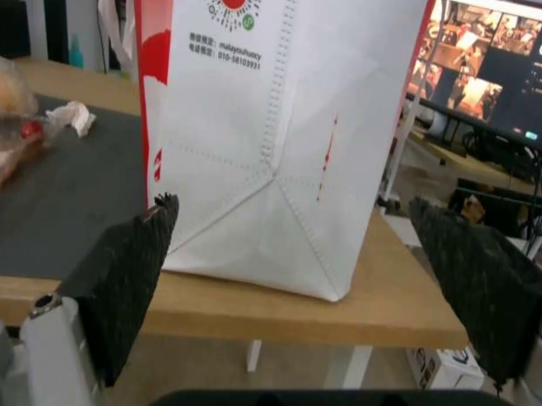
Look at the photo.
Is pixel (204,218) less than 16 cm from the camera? No.
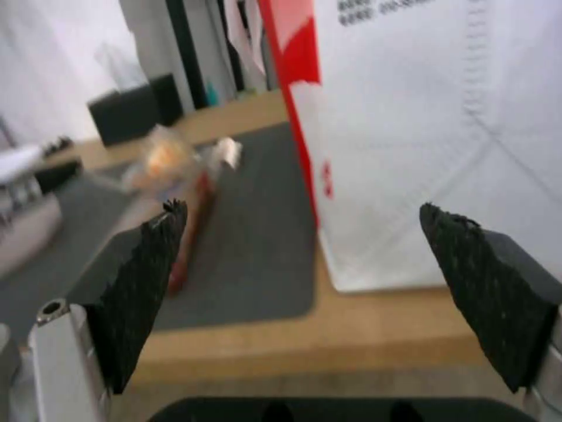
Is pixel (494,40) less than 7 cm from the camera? No.
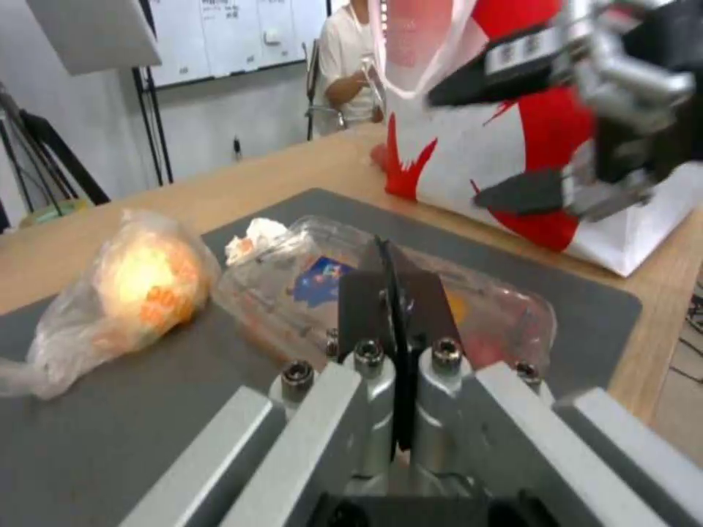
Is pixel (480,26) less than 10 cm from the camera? No.
